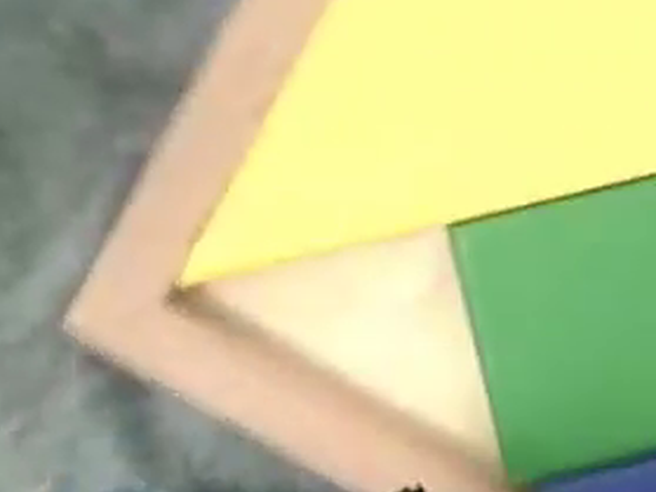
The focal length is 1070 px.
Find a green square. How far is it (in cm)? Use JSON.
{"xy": [600, 295], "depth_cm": 14.8}
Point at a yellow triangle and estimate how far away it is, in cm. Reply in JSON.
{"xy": [492, 62], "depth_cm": 14.0}
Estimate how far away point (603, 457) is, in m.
0.152
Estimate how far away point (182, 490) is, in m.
0.153
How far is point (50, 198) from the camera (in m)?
0.145
